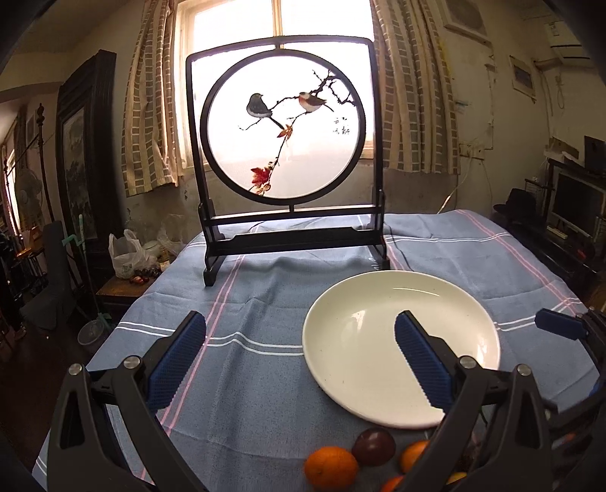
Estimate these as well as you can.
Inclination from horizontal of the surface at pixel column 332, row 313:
37°
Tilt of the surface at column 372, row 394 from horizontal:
6°
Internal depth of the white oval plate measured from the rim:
0.030 metres
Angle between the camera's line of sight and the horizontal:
27°
